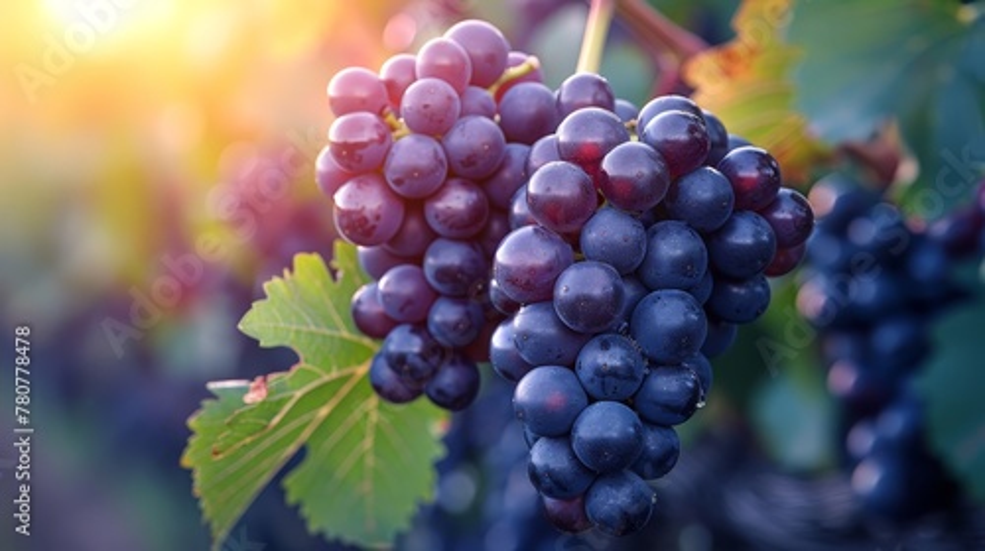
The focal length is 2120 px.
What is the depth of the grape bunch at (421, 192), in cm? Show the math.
Opposite edges: (487, 22), (379, 396)
Real size ≈ 10.5 cm
Apparent size = √((487 − 379)² + (396 − 22)²) = 389 px
Depth = focal length × real size / apparent size = 2120 × 10.5 / 389 = 57.2 cm
